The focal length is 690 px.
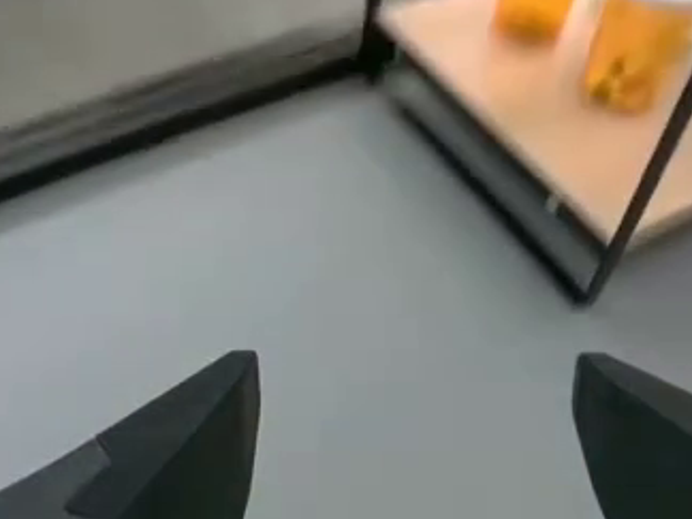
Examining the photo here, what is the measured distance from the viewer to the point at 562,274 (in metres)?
0.376

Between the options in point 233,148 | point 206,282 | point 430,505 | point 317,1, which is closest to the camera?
point 430,505

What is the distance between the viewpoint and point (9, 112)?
1558mm

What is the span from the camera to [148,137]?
1.369 ft

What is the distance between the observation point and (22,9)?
1825 mm

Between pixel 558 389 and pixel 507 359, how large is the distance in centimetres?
2.8

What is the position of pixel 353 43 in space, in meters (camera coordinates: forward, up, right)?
(0.500, 0.156, 0.006)

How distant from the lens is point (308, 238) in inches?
15.15

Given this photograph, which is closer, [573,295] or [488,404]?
[488,404]

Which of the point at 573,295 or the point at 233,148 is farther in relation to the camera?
the point at 233,148

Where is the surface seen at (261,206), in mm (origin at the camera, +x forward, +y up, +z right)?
(396, 30, -48)

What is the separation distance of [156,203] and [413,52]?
18.4 centimetres

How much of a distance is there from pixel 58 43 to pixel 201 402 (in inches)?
74.21

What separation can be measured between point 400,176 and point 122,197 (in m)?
0.164

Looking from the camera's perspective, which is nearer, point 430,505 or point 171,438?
point 171,438

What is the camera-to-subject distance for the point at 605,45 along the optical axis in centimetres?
37.3

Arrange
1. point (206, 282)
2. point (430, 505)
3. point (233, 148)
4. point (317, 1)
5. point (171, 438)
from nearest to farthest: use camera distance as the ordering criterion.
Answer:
point (171, 438)
point (430, 505)
point (206, 282)
point (233, 148)
point (317, 1)

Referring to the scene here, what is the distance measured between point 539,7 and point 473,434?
0.825 feet

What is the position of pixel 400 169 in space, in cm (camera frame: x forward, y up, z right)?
(43.2, 5.6, 3.4)

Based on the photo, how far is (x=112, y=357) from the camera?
32.2cm

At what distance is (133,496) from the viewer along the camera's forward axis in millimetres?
62

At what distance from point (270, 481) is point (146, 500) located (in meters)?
0.239

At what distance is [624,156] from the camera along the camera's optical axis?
14.68 inches
